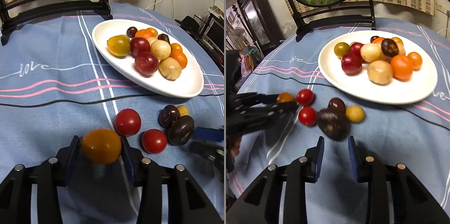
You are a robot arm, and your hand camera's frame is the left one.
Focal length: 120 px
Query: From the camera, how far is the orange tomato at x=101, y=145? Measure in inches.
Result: That's 3.9 inches.
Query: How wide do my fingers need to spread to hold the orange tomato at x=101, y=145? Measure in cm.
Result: Roughly 3.8 centimeters.
